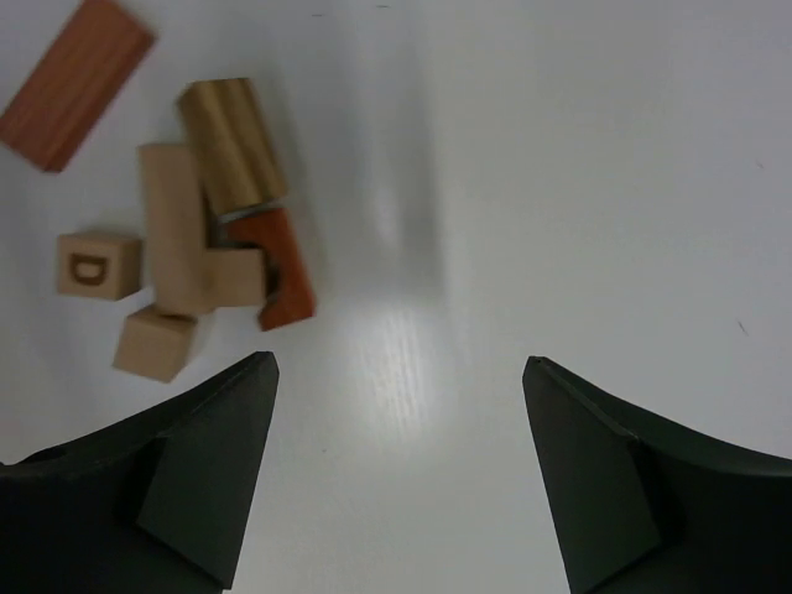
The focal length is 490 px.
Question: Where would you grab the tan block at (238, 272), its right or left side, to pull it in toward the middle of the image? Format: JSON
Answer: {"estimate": "right"}

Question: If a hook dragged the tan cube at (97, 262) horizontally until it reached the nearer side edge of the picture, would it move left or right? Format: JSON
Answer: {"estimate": "left"}

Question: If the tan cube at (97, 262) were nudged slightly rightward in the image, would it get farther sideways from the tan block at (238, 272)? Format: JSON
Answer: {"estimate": "no"}

